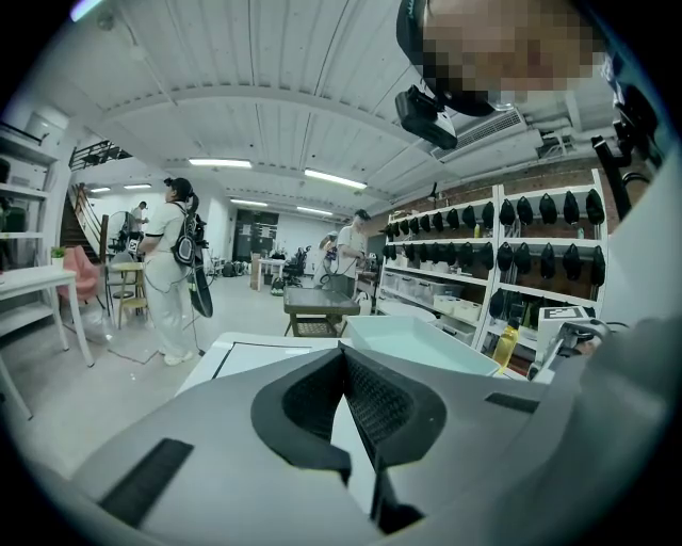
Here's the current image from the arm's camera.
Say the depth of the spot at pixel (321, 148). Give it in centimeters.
Close to 263.7cm.
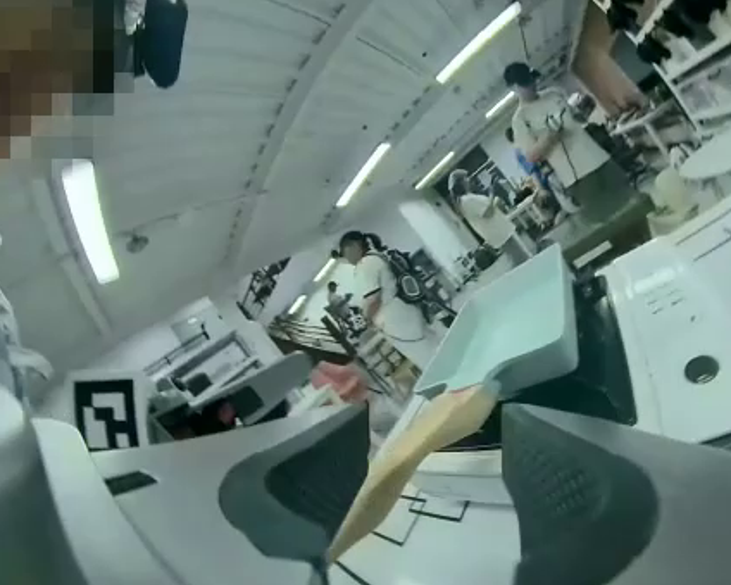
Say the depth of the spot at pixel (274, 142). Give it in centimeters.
Close to 248.6cm.
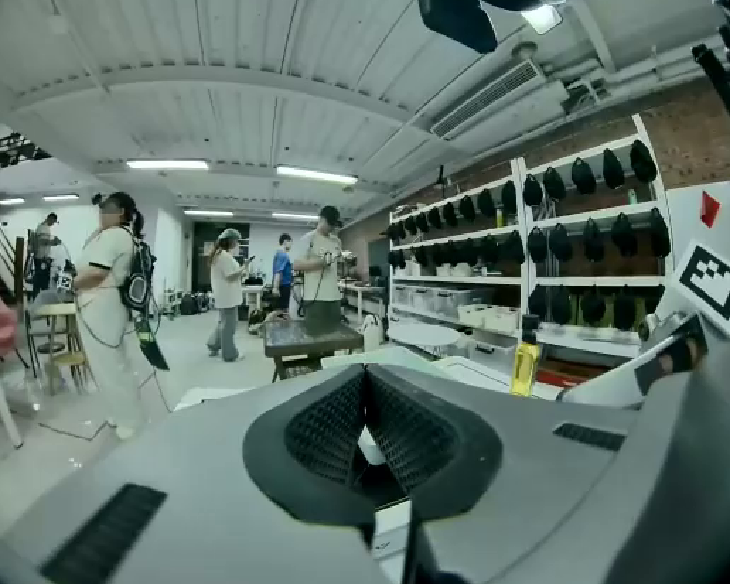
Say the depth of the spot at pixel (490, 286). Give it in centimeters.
Close to 232.0cm.
